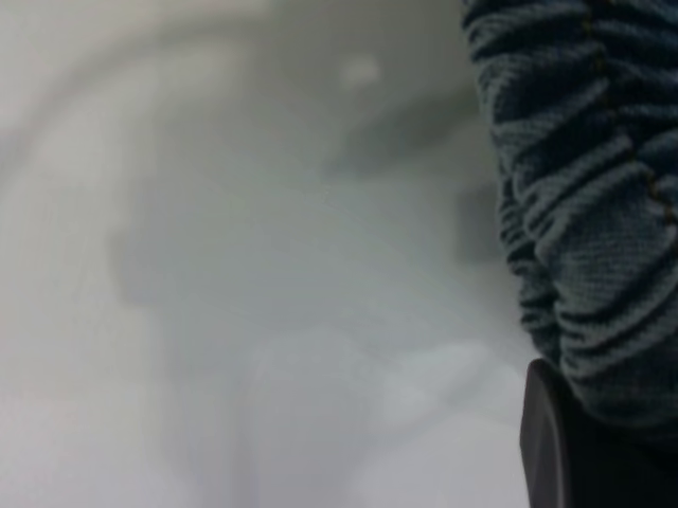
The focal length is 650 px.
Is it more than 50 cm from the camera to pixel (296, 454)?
No.

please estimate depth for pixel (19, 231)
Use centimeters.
20.1 cm.

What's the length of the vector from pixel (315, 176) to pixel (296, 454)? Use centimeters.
10.1 cm.

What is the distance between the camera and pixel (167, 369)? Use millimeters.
220 mm.

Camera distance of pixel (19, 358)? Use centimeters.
21.3 cm.

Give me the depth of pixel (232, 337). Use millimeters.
219 mm.

